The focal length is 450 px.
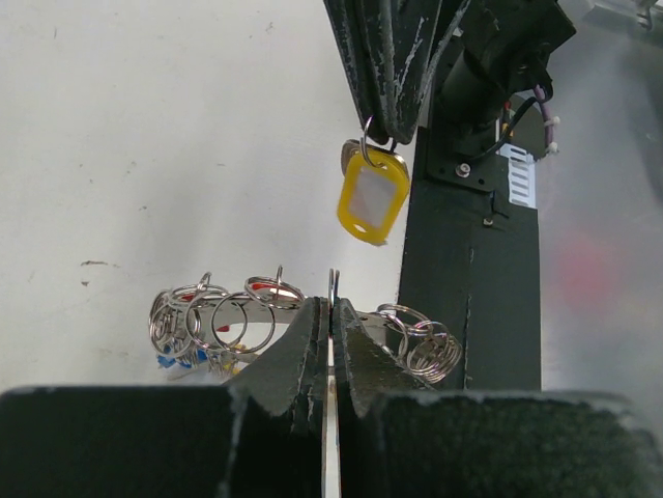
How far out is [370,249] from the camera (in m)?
0.38

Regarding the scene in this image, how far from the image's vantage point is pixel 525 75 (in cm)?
35.8

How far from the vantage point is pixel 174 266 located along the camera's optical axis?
337mm

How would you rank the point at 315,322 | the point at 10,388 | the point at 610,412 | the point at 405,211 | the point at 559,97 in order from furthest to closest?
1. the point at 559,97
2. the point at 405,211
3. the point at 10,388
4. the point at 315,322
5. the point at 610,412

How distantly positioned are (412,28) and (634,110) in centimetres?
53.6

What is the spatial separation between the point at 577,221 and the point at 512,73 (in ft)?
0.56

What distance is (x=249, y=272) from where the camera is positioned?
1.139 feet

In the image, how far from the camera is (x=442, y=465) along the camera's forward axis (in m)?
0.03

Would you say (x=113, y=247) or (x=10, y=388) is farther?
(x=113, y=247)

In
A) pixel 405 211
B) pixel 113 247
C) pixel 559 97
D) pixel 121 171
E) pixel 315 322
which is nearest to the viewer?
pixel 315 322

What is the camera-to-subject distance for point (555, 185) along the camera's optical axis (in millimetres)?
455

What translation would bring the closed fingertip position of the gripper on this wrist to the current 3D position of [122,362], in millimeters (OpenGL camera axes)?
(-141, -57, -153)

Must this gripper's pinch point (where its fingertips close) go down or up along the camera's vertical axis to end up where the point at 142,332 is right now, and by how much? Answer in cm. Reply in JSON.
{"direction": "down", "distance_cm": 3.8}

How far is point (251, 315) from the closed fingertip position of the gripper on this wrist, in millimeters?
28

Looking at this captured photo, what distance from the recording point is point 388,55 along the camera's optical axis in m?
0.12

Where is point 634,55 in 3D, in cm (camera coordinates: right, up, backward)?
(39.0, 24.9, -57.1)

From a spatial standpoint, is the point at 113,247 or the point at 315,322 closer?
the point at 315,322

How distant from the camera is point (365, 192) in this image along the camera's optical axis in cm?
15.4

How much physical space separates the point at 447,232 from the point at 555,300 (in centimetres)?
11.4

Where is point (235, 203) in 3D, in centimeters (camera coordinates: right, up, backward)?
(-7.9, 3.7, -36.9)

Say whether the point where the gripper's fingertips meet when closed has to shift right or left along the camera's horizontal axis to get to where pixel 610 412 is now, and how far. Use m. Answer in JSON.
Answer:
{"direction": "right", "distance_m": 0.021}

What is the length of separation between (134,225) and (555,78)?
1.591ft

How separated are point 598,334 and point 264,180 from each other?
0.32 m

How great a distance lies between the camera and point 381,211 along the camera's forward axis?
15.7 centimetres

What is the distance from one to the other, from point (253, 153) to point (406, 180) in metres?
0.27

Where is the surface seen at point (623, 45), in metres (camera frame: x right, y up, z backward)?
(0.379, 0.264, -0.576)

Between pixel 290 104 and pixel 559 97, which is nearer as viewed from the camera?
pixel 290 104
